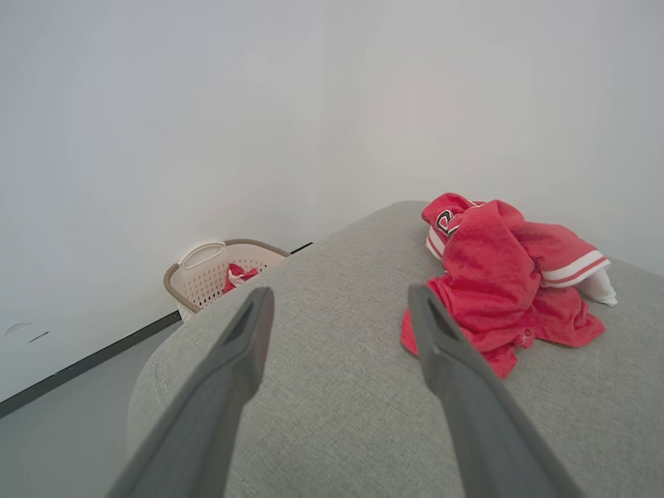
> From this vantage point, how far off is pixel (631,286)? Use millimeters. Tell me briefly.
In camera coordinates, pixel (631,286) has a depth of 322 mm.
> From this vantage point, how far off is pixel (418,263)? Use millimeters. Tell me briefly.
In camera coordinates, pixel (418,263) has a depth of 358 mm.
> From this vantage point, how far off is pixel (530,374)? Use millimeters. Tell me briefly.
In camera coordinates, pixel (530,374) has a depth of 246 mm.
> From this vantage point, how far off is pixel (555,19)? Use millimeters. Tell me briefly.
In camera coordinates, pixel (555,19) has a depth of 464 mm.
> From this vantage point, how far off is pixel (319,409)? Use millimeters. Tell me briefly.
In camera coordinates, pixel (319,409) has a depth of 238 mm.
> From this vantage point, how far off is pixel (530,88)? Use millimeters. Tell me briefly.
In camera coordinates, pixel (530,88) has a depth of 528 mm.
